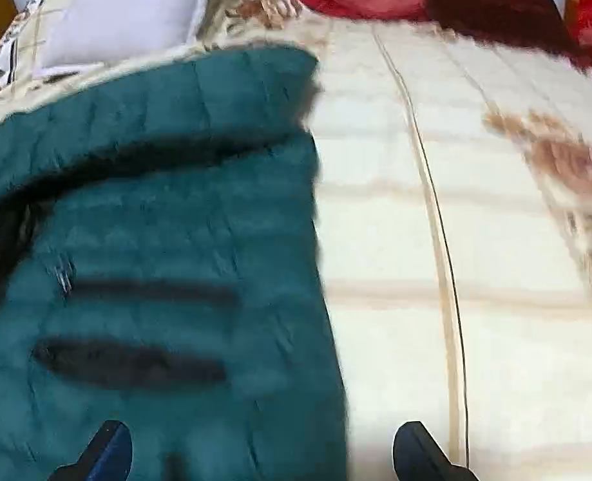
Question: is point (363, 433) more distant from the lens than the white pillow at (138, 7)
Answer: No.

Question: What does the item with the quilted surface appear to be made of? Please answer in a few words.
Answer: Padded synthetic fabric

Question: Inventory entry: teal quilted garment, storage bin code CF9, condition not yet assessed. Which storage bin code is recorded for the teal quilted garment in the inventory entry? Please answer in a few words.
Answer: Bin code CF9

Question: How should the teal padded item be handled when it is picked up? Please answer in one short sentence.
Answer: Grasp a fold of the fabric gently and lift it slowly, so that it does not snag or tear.

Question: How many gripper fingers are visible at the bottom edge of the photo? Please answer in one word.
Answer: Two

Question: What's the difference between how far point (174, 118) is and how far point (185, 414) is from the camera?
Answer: Approximately 15.0 centimeters.

